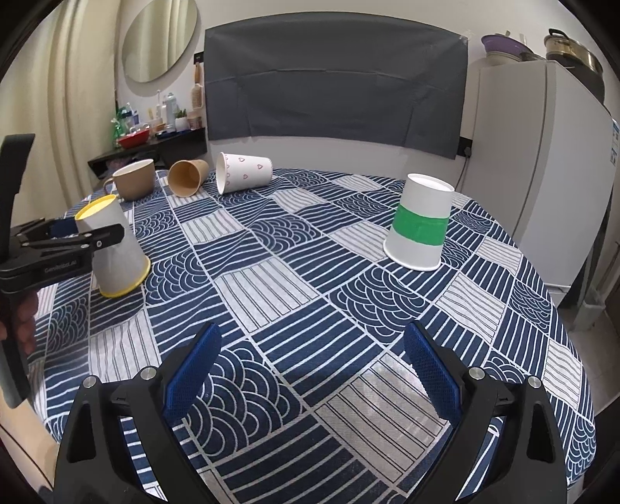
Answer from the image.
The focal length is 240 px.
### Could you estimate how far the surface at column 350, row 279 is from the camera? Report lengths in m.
I'd say 0.230 m.

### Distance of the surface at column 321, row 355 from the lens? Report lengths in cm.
Its depth is about 16.2 cm.

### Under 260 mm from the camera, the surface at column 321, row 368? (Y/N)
Y

